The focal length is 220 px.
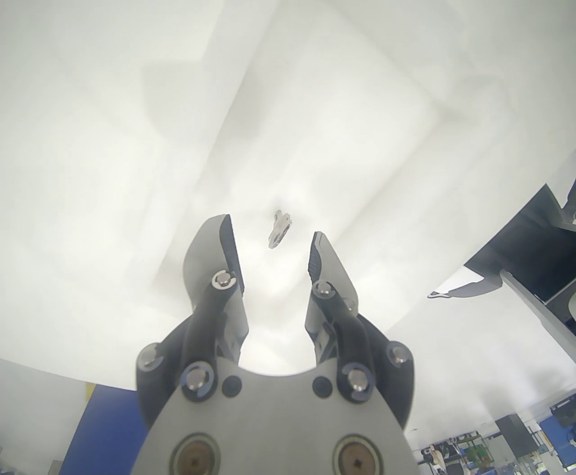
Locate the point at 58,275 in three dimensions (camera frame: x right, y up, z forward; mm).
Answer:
(-225, -39, 205)

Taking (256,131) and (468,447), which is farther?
(468,447)

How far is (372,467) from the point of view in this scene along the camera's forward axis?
4.5cm

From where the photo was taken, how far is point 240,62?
127 millimetres

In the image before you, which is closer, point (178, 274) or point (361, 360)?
point (361, 360)

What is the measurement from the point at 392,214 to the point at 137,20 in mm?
232

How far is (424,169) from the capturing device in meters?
0.177

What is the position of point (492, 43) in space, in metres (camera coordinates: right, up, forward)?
(0.148, 0.135, 0.128)

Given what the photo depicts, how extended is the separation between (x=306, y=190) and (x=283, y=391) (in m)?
0.142

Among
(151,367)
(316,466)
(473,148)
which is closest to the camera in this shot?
(316,466)

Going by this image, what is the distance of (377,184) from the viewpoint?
7.11 inches

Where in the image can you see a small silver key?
(279, 231)

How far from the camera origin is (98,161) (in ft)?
0.496

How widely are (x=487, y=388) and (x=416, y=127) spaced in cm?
400.5

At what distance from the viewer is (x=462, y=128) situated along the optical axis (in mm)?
160

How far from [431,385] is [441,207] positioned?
3.075 meters

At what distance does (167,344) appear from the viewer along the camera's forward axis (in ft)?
0.242

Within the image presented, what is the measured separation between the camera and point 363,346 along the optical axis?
71 millimetres
